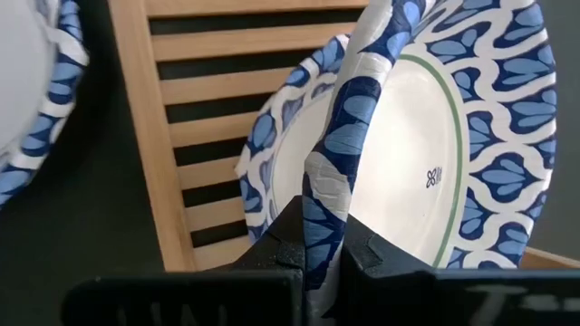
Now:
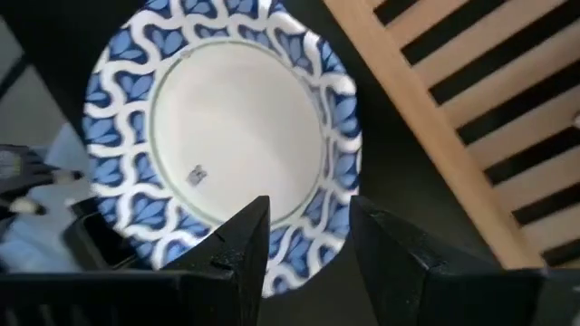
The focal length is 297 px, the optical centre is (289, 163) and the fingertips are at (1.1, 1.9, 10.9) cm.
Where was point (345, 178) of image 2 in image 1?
[27, 141]
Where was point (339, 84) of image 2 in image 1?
[67, 45]
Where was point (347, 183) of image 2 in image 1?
[27, 146]
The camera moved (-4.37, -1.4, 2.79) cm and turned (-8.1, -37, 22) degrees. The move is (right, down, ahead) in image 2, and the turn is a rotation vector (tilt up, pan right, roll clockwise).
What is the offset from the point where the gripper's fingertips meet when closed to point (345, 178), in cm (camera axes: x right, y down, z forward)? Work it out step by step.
In image 1: (27, 141)
Lens distortion: small
Corrected for the turn = (27, 141) rotated by (8.1, 37, -22) degrees = (263, 153)
Disparity in x = 263 - 345 = -82 px
Pixels from centre = 263 - 289 = -26 px
Depth = (focal length * move right - pixels from centre * move ahead) / disparity = (297 * (-4.37) - (-26) * 2.79) / (-82) = (-1297.89 - (-72.54)) / (-82) = -1225.35 / (-82) = 14.9 cm
Right of the camera = (x - centre x) * depth / focal length = (345 - 289) * 14.9 / 297 = 2.8 cm
Down from the camera = (y - centre y) * depth / focal length = (178 - 163) * 14.9 / 297 = 0.8 cm
Offset = (right, down, depth) - fingertips = (2.8, 0.8, 14.9) - (1.1, 1.9, 10.9) = (1.7, -1.1, 4.0) cm
Would closing now pinch that exact spot? no
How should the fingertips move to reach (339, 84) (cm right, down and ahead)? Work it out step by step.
In image 1: (67, 45)
Lens distortion: small
Corrected for the turn = (67, 45) rotated by (8.1, 37, -22) degrees = (255, 71)
Disparity in x = 255 - 339 = -84 px
Pixels from centre = 255 - 289 = -34 px
Depth = (focal length * move right - pixels from centre * move ahead) / disparity = (297 * (-4.37) - (-34) * 2.79) / (-84) = (-1297.89 - (-94.86)) / (-84) = -1203.03 / (-84) = 14.3 cm
Right of the camera = (x - centre x) * depth / focal length = (339 - 289) * 14.3 / 297 = 2.4 cm
Down from the camera = (y - centre y) * depth / focal length = (84 - 163) * 14.3 / 297 = -3.8 cm
Offset = (right, down, depth) - fingertips = (2.4, -3.8, 14.3) - (1.1, 1.9, 10.9) = (1.3, -5.7, 3.4) cm
Would closing now pinch that exact spot? no
